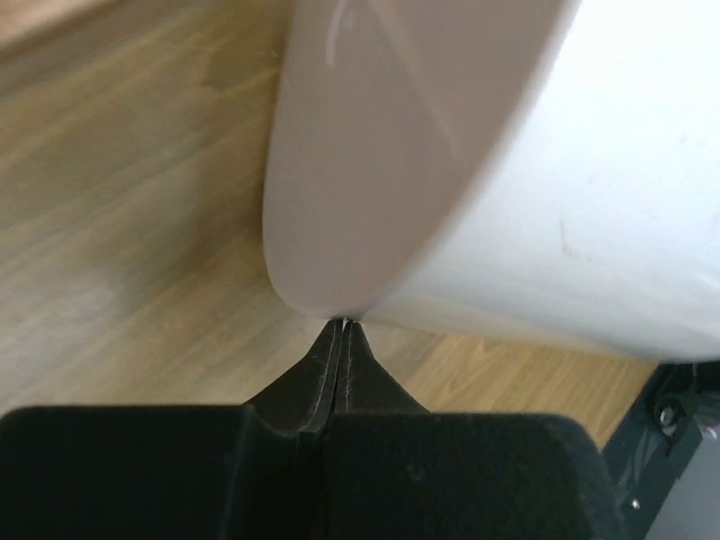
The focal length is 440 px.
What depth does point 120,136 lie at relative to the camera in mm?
246

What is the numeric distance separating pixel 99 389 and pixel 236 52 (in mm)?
217

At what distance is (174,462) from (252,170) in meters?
0.27

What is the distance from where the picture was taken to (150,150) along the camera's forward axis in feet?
0.83

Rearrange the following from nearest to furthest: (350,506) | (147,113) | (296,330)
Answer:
(350,506) → (147,113) → (296,330)

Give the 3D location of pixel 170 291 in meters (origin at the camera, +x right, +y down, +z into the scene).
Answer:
(-0.113, 0.010, 0.259)

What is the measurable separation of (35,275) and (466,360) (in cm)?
29.7

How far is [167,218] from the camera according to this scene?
0.26 meters

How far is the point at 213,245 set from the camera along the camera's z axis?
27.0 cm

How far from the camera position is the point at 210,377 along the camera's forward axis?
0.882 feet

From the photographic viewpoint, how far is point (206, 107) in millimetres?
267

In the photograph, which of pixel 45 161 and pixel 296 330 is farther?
pixel 296 330

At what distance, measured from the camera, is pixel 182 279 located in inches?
10.29

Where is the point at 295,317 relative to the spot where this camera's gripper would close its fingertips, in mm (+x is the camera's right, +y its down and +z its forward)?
(-39, 10, 145)

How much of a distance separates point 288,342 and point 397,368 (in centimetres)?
8.8

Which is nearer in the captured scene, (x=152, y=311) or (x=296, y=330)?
(x=152, y=311)

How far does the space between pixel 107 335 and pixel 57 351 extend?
0.080 feet

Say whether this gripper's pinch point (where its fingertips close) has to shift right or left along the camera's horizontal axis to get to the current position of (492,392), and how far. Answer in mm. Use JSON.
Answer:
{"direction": "right", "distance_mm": 116}

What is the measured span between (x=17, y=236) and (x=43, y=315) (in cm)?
4.3

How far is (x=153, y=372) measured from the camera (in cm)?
25.4

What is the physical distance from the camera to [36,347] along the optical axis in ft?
0.75

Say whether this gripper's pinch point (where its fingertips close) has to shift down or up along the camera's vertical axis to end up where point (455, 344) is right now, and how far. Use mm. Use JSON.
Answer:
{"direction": "down", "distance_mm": 37}

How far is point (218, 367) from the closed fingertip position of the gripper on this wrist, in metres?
0.15

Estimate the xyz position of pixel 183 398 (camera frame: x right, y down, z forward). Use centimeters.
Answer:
(-10.7, 7.4, 26.2)

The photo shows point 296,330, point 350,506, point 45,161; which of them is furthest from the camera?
point 296,330

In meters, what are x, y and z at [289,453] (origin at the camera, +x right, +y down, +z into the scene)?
(-0.008, 0.019, 0.046)

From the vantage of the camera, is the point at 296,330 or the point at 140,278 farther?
the point at 296,330
